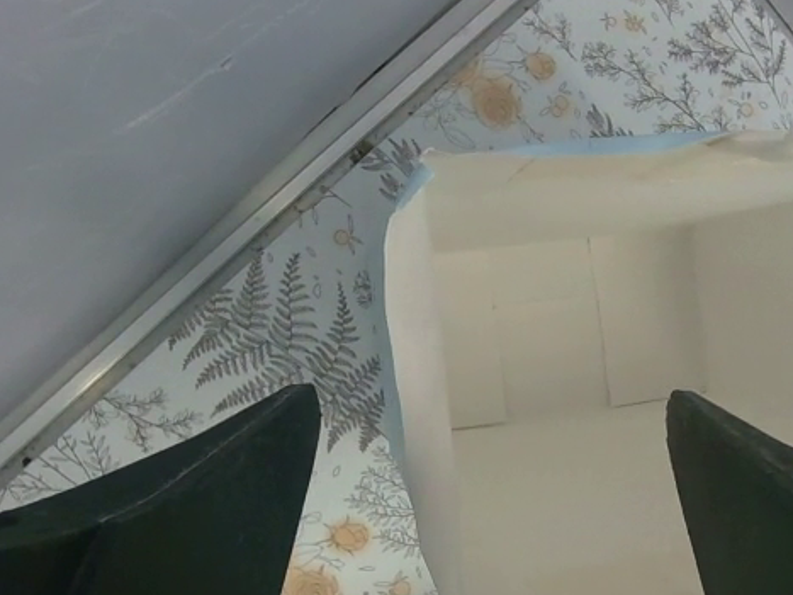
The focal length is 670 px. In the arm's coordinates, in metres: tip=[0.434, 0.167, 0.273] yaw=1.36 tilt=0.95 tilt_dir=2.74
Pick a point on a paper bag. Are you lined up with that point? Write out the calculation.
Paper bag: pixel (534, 342)
Spot straight below the gripper: (384, 372)
Error right in the picture ≈ 0.090 m
Error up in the picture ≈ 0.018 m
Picture right, in the arm's axes = (cos(yaw), sin(yaw)) = (cos(1.36), sin(1.36)) = (0.209, 0.978)
Picture up, in the arm's axes = (-sin(yaw), cos(yaw)) = (-0.978, 0.209)
Move = error right × picture right + error up × picture up = 0.090 × (0.209, 0.978) + 0.018 × (-0.978, 0.209) = (0.001, 0.092) m
Target = tip + move = (0.434, 0.167) + (0.001, 0.092) = (0.435, 0.259) m
Distance to move = √(0.001² + 0.092²) = 0.092 m
Lined up (within 0.02 m)? 0.092 ≥ 0.02, so no
